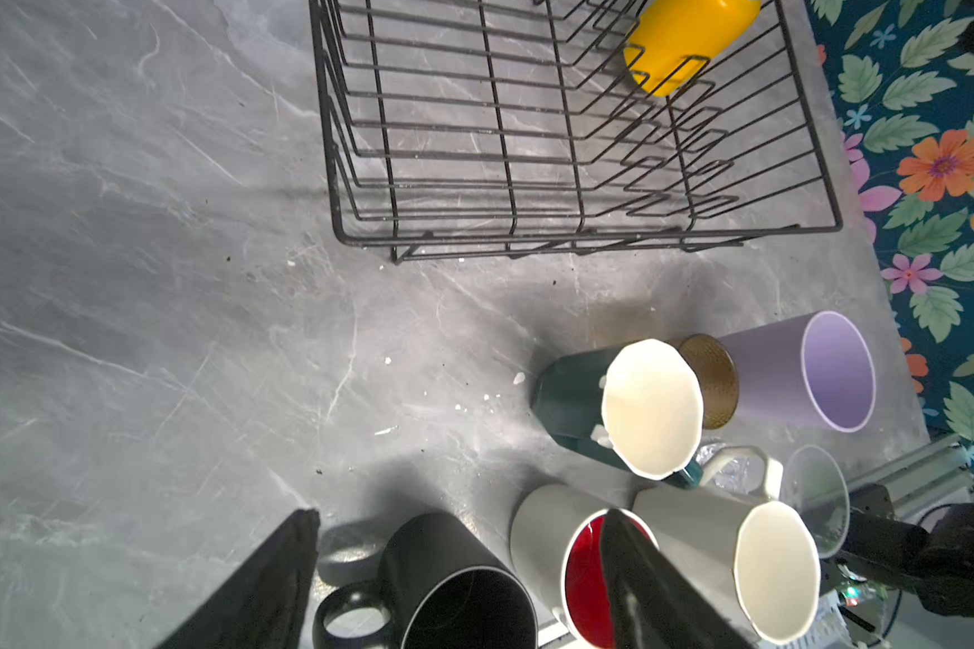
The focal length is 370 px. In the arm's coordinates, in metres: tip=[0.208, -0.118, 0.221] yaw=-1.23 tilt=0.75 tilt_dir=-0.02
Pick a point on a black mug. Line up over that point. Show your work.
Black mug: pixel (450, 598)
Where the gripper would land: (369, 451)
Error right in the picture ≈ 0.065 m
Error up in the picture ≈ -0.103 m
Picture right, in the arm's axes = (cos(yaw), sin(yaw)) = (cos(-1.23), sin(-1.23)) = (0.334, -0.942)
Picture up, in the arm's axes = (-sin(yaw), cos(yaw)) = (0.942, 0.334)
Move = error right × picture right + error up × picture up = 0.065 × (0.334, -0.942) + (-0.103) × (0.942, 0.334) = (-0.075, -0.096) m
Goal = tip + move = (0.208, -0.118) + (-0.075, -0.096) = (0.133, -0.214) m
Distance to move = √((-0.075)² + (-0.096)²) = 0.122 m
Lined up already (within 0.02 m)? 0.122 ≥ 0.02, so no
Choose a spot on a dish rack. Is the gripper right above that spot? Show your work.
Dish rack: pixel (502, 144)
Where the gripper would land: (369, 451)
Error right in the picture ≈ 0.113 m
Error up in the picture ≈ 0.267 m
Picture right, in the arm's axes = (cos(yaw), sin(yaw)) = (cos(-1.23), sin(-1.23)) = (0.334, -0.942)
Picture up, in the arm's axes = (-sin(yaw), cos(yaw)) = (0.942, 0.334)
Move = error right × picture right + error up × picture up = 0.113 × (0.334, -0.942) + 0.267 × (0.942, 0.334) = (0.289, -0.017) m
Goal = tip + move = (0.208, -0.118) + (0.289, -0.017) = (0.497, -0.135) m
Distance to move = √(0.289² + (-0.017)²) = 0.289 m
Lined up (within 0.02 m)? 0.289 ≥ 0.02, so no
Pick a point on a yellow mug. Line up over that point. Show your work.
Yellow mug: pixel (703, 12)
Where the gripper would land: (369, 451)
Error right in the picture ≈ 0.264 m
Error up in the picture ≈ 0.353 m
Picture right, in the arm's axes = (cos(yaw), sin(yaw)) = (cos(-1.23), sin(-1.23)) = (0.334, -0.942)
Picture up, in the arm's axes = (-sin(yaw), cos(yaw)) = (0.942, 0.334)
Move = error right × picture right + error up × picture up = 0.264 × (0.334, -0.942) + 0.353 × (0.942, 0.334) = (0.421, -0.131) m
Goal = tip + move = (0.208, -0.118) + (0.421, -0.131) = (0.629, -0.249) m
Distance to move = √(0.421² + (-0.131)²) = 0.441 m
Lined up already (within 0.02 m)? 0.441 ≥ 0.02, so no
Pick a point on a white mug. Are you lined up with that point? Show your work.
White mug: pixel (737, 543)
Where the gripper would land: (369, 451)
Error right in the picture ≈ 0.234 m
Error up in the picture ≈ -0.054 m
Picture right, in the arm's axes = (cos(yaw), sin(yaw)) = (cos(-1.23), sin(-1.23)) = (0.334, -0.942)
Picture up, in the arm's axes = (-sin(yaw), cos(yaw)) = (0.942, 0.334)
Move = error right × picture right + error up × picture up = 0.234 × (0.334, -0.942) + (-0.054) × (0.942, 0.334) = (0.027, -0.238) m
Goal = tip + move = (0.208, -0.118) + (0.027, -0.238) = (0.235, -0.356) m
Distance to move = √(0.027² + (-0.238)²) = 0.240 m
Lined up (within 0.02 m)? 0.240 ≥ 0.02, so no
